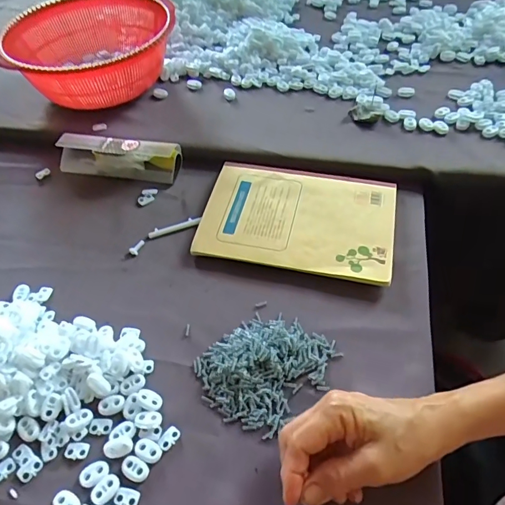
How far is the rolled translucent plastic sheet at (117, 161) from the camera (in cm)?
54.8
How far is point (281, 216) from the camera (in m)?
0.47
